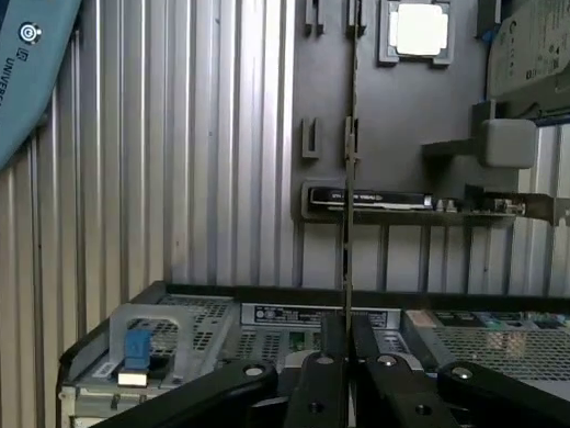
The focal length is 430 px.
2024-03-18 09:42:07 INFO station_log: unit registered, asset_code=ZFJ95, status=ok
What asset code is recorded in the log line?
ZFJ95

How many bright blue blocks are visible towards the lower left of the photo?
One

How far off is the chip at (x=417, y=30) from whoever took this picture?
35.7cm

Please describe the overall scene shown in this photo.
A black gripper is seen at the bottom of the view, above an open metal enclosure with perforated panels. Behind it is a ridged, silver-coloured metal surface bearing a dark grey fixture with several slots and brackets. A teal object is partly visible in the upper left corner.

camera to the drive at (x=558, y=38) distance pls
26.9cm

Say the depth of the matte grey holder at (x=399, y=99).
37.7cm

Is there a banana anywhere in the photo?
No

